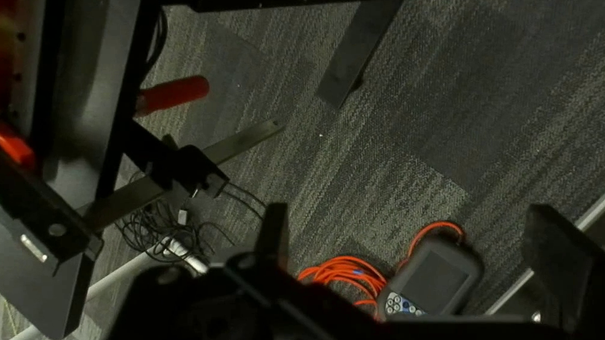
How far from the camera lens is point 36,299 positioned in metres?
0.366

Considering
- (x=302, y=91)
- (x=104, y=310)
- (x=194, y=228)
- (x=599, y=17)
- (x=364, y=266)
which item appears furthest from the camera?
(x=104, y=310)

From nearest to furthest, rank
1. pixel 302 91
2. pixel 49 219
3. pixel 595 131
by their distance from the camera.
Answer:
pixel 49 219
pixel 595 131
pixel 302 91

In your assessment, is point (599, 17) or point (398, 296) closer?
point (599, 17)

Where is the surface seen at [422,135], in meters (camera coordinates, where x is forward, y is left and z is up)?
(0.986, -0.271, 0.079)

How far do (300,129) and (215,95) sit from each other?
274 mm

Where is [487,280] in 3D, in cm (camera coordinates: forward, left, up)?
(103.8, -43.9, -26.4)

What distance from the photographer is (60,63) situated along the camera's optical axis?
0.247m

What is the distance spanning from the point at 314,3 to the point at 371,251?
0.764 metres

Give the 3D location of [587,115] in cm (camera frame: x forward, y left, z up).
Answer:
(81.5, -54.4, 10.3)

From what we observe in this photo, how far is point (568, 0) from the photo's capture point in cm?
76.4

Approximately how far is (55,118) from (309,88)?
845 mm

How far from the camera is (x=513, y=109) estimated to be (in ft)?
2.868

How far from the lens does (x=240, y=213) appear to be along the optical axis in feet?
4.369

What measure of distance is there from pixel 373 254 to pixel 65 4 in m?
1.031

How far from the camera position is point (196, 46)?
1.200 metres

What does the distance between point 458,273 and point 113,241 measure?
4.187ft

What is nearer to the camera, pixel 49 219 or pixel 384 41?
pixel 49 219

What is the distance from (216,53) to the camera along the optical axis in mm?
1176

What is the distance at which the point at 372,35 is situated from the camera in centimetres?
90.3

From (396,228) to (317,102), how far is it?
14.73 inches

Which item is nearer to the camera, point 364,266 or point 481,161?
point 481,161

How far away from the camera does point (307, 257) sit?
127.2 centimetres
